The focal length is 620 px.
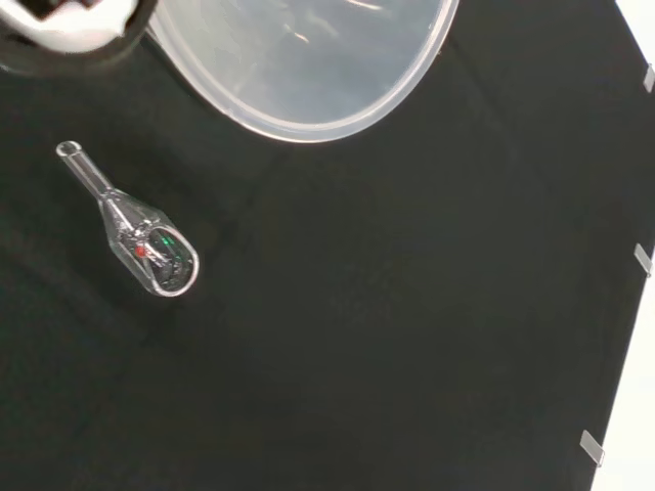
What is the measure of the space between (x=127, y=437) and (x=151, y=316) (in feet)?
0.229

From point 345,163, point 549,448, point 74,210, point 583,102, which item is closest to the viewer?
point 74,210

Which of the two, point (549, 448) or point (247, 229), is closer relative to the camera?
point (247, 229)

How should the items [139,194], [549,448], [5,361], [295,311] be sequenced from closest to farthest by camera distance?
[5,361], [139,194], [295,311], [549,448]

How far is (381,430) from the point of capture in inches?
19.14

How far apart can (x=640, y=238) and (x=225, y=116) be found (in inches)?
23.91

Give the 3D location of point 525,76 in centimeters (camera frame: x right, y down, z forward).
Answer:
(21.0, -18.3, 67.7)

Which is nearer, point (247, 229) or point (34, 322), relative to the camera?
point (34, 322)

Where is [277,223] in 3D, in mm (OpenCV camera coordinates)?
(-38, -16, 445)

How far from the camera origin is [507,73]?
0.655 m

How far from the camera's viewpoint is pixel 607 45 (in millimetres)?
811

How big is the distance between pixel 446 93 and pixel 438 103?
18 millimetres

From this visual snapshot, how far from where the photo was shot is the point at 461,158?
589 mm

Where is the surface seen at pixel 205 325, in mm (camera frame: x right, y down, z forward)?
(-80, 51, 399)

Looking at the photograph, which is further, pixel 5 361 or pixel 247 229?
pixel 247 229

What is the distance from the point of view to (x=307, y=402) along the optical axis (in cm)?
44.4

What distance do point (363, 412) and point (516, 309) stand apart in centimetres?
22.2

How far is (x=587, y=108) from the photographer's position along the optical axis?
75.8 centimetres

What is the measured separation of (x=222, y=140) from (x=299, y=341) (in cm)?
15.0

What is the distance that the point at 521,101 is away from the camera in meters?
0.667

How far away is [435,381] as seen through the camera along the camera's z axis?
20.95 inches

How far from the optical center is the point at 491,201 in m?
0.613

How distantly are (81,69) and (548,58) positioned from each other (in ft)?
1.741
